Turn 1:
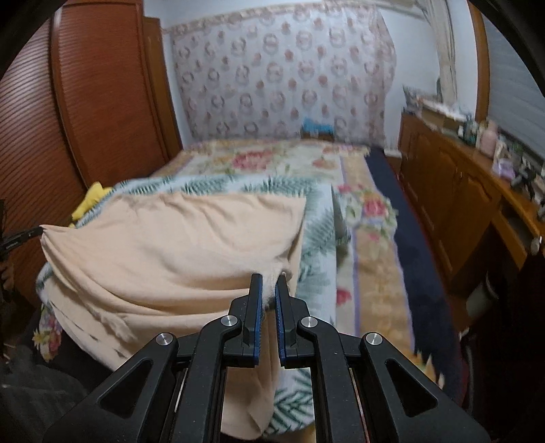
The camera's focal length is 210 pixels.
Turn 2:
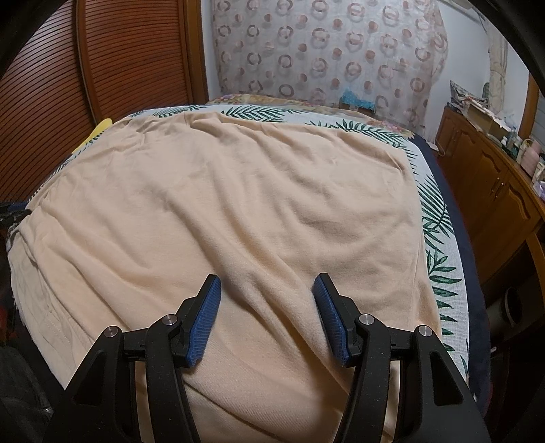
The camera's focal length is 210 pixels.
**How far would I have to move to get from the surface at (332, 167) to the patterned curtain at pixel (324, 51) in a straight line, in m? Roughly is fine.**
~2.00 m

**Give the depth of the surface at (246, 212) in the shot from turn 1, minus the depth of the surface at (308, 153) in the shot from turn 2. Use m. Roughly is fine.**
0.16 m

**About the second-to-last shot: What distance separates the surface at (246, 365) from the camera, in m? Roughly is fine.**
~0.06 m

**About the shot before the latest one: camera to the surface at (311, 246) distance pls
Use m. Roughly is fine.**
~0.32 m

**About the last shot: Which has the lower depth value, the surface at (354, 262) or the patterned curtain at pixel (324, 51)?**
the surface at (354, 262)

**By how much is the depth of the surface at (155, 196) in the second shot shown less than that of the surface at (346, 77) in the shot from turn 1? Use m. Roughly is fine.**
1.35 m

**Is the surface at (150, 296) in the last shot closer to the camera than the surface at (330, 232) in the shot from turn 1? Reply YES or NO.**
YES

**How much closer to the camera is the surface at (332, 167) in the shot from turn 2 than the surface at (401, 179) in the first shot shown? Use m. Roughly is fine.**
1.64 m

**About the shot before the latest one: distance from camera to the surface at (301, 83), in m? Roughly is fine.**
~1.70 m

